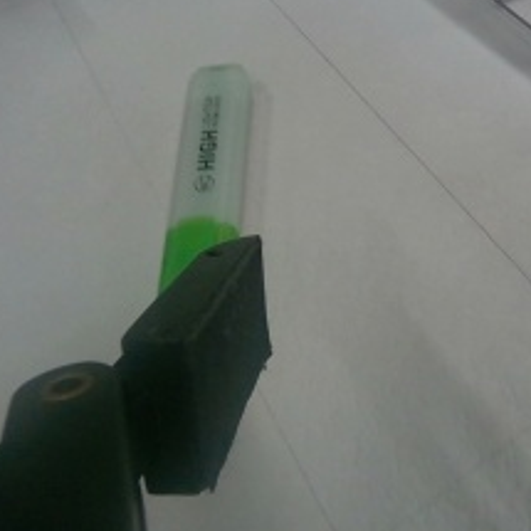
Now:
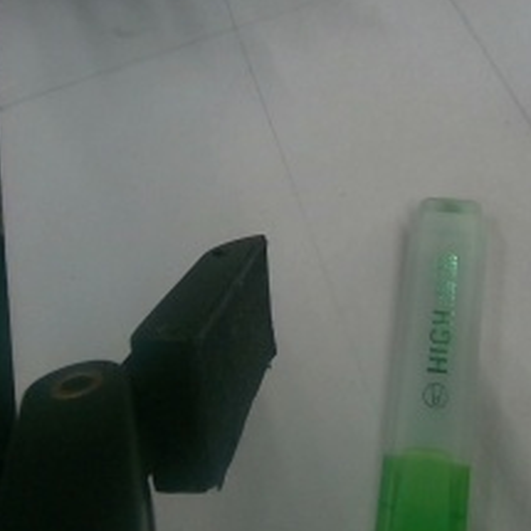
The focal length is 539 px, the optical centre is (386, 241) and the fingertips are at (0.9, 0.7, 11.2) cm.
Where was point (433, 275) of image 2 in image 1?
[202, 111]
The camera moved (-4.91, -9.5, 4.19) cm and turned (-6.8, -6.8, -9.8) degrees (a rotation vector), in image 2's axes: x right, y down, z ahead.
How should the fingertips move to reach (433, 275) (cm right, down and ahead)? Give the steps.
Same point in image 1: (202, 111)
Lens distortion: small
With the camera's turn undone = (202, 111) rotated by (6.8, 6.8, 9.8) degrees = (295, 22)
Disparity in y = 22 - 275 = -253 px
Pixels from centre = 22 - 241 = -219 px
Depth = (focal length * move down - pixels from centre * move ahead) / disparity = (539 * (-9.5) - (-219) * 4.19) / (-253) = (-5120.5 - (-917.61)) / (-253) = -4202.89 / (-253) = 16.6 cm
Right of the camera = (x - centre x) * depth / focal length = (433 - 386) * 16.6 / 539 = 1.4 cm
Down from the camera = (y - centre y) * depth / focal length = (275 - 241) * 16.6 / 539 = 1.0 cm
From the fingertips = (right, down, depth) - fingertips = (1.4, 1.0, 16.6) - (0.9, 0.7, 11.2) = (0.5, 0.3, 5.4) cm
Between the fingers? no
